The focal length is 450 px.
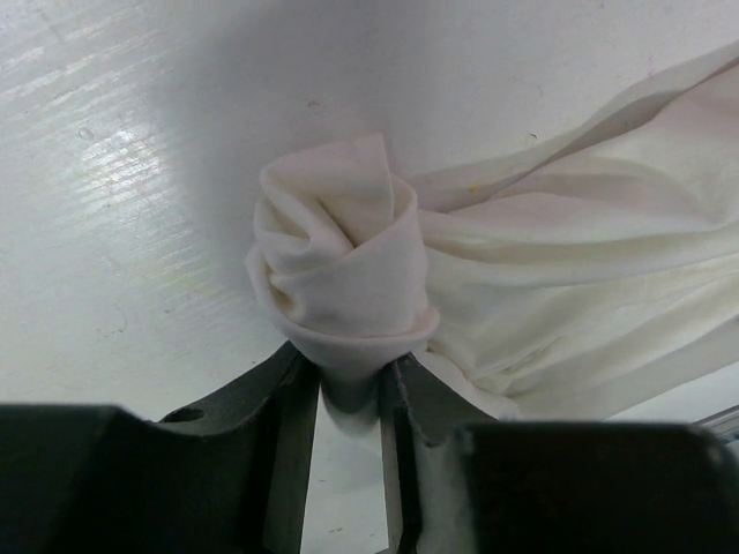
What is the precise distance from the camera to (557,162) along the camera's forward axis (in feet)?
0.442

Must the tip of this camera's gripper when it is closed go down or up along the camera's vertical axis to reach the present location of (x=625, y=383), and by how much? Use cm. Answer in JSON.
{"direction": "down", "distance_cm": 4.2}

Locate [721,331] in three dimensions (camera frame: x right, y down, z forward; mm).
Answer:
(192, 28, 243)

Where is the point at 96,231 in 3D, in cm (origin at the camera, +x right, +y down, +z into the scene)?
(-6.9, -1.2, 11.4)

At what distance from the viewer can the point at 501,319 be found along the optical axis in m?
0.175

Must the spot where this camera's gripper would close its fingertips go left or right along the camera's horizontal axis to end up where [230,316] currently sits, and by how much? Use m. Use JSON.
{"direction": "left", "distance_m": 0.039}

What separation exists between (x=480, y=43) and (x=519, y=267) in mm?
69

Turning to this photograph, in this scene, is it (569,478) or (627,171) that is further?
(627,171)

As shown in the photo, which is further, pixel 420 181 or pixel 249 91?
pixel 420 181

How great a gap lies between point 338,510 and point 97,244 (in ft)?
0.778

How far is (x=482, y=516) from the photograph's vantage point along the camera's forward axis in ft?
0.108

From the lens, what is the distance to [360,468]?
0.252m

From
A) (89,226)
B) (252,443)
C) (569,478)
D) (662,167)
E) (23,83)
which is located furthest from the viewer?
(662,167)

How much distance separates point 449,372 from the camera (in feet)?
0.605

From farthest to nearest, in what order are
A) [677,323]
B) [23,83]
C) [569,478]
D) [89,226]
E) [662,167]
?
[677,323], [662,167], [89,226], [23,83], [569,478]

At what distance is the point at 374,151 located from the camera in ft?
0.379

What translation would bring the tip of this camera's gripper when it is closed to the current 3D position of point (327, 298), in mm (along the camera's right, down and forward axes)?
(-4, -13, -34)

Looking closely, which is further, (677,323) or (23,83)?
(677,323)

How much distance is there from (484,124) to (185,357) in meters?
0.121

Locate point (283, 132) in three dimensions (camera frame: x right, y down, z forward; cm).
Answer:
(-2.0, -3.6, 10.9)

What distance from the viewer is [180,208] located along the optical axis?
11.6 centimetres

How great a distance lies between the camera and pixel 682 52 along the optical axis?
0.123 meters

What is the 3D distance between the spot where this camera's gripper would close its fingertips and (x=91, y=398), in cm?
9.4

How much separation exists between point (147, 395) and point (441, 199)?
125 millimetres

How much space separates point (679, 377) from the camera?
27.5cm

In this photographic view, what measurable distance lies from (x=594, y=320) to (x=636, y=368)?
5.9 cm

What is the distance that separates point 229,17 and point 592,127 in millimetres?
104
